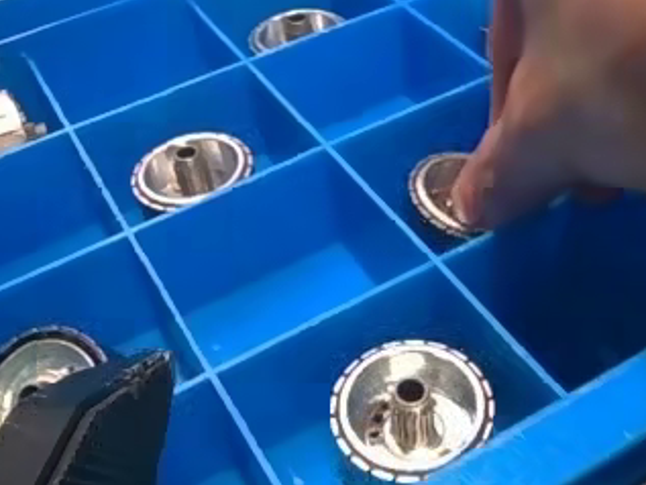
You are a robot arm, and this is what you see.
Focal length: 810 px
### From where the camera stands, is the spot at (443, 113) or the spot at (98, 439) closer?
spot at (98, 439)

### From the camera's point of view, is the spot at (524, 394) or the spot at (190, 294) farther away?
spot at (190, 294)

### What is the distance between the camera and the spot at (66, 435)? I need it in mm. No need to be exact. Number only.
74

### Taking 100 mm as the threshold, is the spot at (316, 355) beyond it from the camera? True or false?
True.

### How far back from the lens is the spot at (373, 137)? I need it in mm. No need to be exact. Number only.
229

